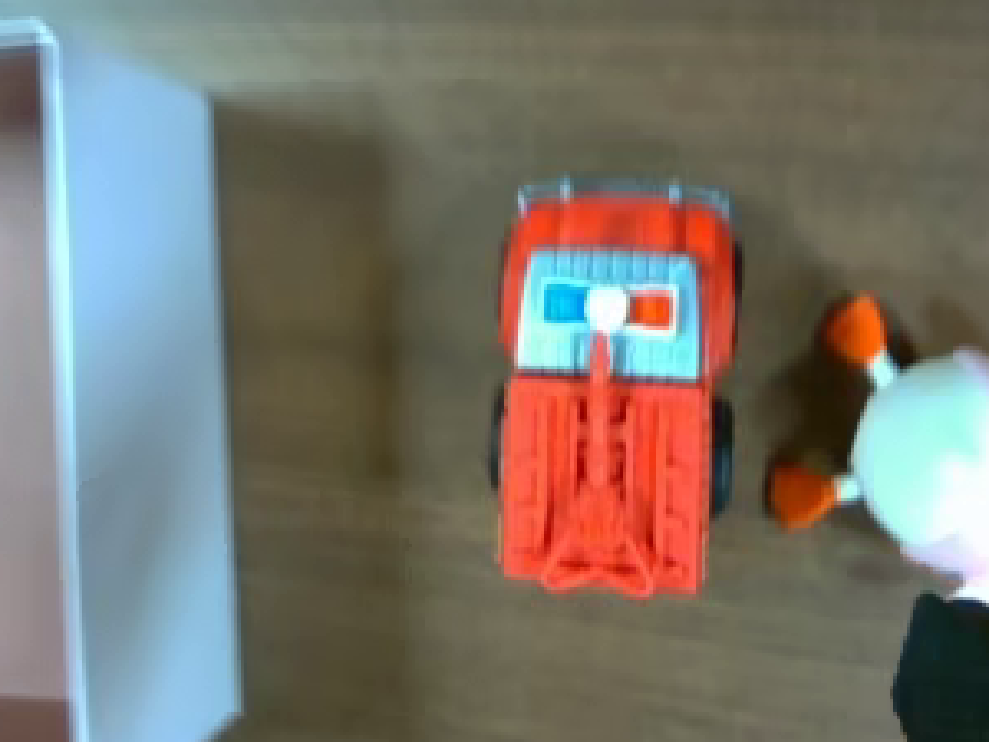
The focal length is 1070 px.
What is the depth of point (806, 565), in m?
0.292
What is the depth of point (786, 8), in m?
0.301
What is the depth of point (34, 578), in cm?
34.2
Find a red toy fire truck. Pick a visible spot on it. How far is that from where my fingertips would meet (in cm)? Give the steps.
Where the fingertips would meet: pixel (413, 640), depth ≈ 9.5 cm
Red toy fire truck: pixel (618, 285), depth ≈ 23.7 cm
Ahead = object depth − fingertip depth = 23.7 − 9.5 = 14.2 cm
Right of the fingertips ≈ 4.5 cm
Down from the fingertips ≈ -2.6 cm
Total distance = √(ahead² + right² + down²) = √(14.2² + 4.5² + (-2.6)²) = 15.1 cm
